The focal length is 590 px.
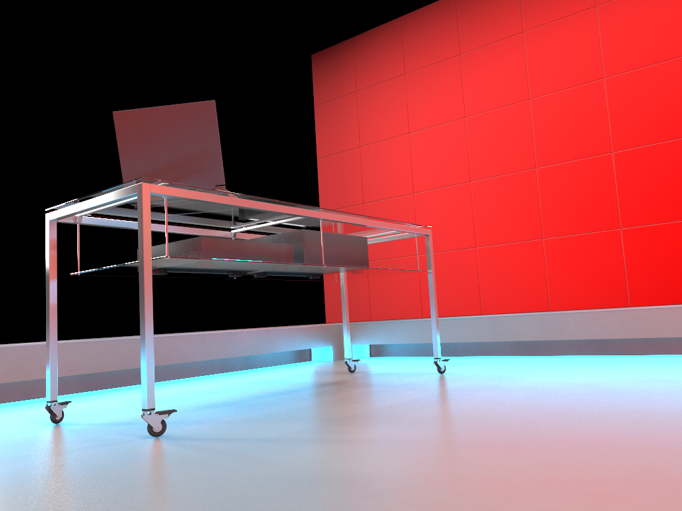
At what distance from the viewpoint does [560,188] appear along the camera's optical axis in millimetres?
4017

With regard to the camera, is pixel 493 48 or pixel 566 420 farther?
pixel 493 48

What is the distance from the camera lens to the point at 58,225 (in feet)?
11.4

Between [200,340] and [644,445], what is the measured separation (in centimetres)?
244

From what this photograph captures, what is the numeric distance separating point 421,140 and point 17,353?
3.30 m

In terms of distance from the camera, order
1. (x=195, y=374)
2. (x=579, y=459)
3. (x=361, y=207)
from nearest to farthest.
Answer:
1. (x=579, y=459)
2. (x=195, y=374)
3. (x=361, y=207)

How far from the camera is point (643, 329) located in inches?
116

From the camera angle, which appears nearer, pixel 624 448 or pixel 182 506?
pixel 182 506

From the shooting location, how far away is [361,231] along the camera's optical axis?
9.20 ft

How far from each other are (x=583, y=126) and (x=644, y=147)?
415mm

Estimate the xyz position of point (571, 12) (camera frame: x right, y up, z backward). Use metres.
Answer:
(1.57, 1.66, -4.03)

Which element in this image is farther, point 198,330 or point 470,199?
point 470,199

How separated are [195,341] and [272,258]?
1210 mm

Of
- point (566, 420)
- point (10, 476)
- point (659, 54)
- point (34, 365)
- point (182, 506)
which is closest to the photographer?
point (182, 506)

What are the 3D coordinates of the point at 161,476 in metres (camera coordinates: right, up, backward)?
(-0.34, -0.42, -1.12)

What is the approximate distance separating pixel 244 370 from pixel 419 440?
8.15ft

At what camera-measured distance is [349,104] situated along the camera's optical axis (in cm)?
520

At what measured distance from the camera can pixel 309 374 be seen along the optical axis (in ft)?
10.1

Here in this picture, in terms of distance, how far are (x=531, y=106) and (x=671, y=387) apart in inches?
108

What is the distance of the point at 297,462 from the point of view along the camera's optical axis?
46.1 inches

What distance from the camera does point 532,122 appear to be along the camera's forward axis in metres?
4.16

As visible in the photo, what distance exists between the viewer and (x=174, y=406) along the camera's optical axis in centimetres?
212

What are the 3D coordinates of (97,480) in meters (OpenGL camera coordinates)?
(-0.46, -0.43, -1.13)
